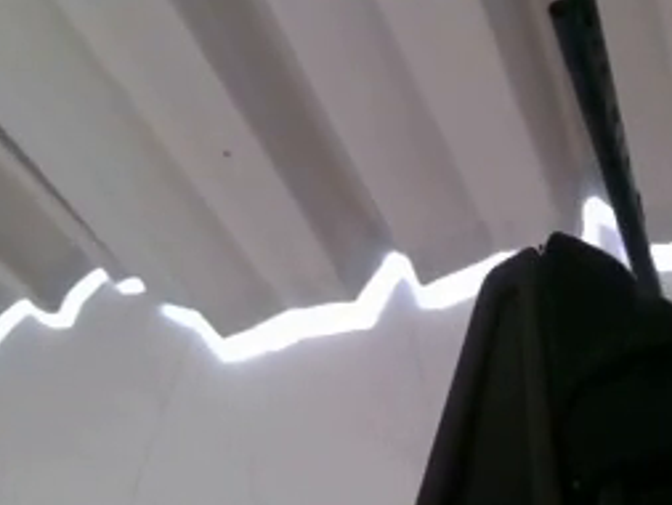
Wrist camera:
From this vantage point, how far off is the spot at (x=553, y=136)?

Depth: 1.25 m.

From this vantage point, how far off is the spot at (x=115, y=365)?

Depth: 1.65 m.

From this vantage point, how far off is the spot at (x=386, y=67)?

Depth: 1.19 m.

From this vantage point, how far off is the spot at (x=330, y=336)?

Depth: 1.47 m.

